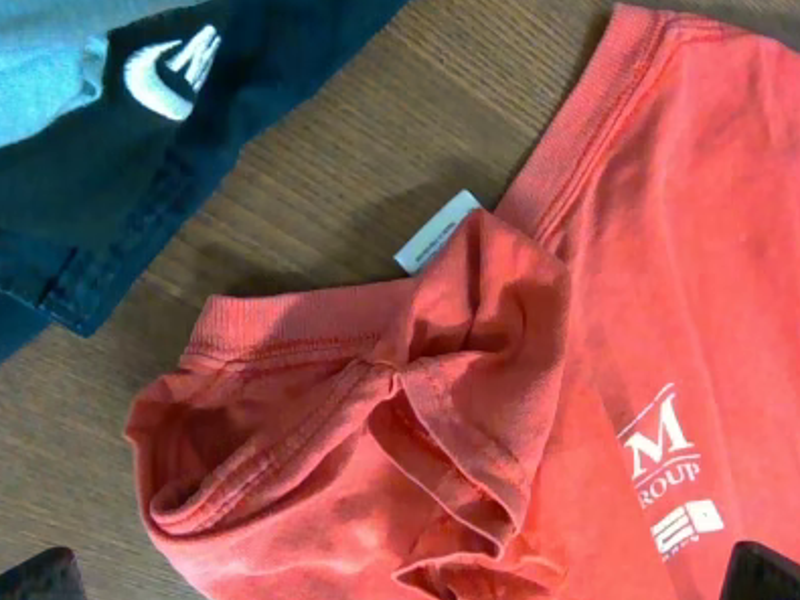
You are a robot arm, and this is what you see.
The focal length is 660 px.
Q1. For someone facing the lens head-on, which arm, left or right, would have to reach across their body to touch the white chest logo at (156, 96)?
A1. left

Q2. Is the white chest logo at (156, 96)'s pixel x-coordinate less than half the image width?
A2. yes

